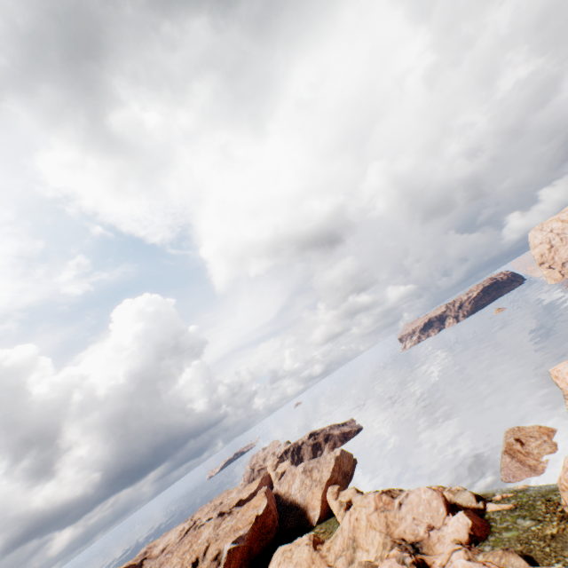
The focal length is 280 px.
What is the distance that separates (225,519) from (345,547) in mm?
50351

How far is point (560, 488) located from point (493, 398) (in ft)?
155

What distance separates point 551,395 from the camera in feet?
198

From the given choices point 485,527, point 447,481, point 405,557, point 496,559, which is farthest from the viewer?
point 447,481

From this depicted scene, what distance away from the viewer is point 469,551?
3152 cm

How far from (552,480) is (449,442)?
27.5 m

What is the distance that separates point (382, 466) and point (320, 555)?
126 ft

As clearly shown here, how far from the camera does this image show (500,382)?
79.4 meters

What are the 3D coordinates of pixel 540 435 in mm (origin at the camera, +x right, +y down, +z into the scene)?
(45376, 26724, 50156)

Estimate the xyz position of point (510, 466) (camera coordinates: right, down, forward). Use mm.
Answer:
(37726, 30343, 47250)

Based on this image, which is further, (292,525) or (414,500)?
(292,525)

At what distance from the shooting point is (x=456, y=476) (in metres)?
55.0

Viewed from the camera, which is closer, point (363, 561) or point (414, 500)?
point (363, 561)

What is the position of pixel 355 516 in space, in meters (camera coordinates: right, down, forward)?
(11.44, 37.30, 45.47)

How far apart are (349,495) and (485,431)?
33611 mm

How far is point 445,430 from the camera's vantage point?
73688mm

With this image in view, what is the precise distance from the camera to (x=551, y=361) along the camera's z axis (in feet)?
240

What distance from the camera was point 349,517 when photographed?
46094 mm

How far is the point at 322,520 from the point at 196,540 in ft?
121

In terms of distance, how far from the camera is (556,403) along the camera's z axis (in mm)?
56969

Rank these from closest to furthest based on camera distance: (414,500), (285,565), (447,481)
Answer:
(414,500) < (285,565) < (447,481)

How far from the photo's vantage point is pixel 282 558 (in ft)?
159

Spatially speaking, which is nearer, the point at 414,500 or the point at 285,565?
the point at 414,500
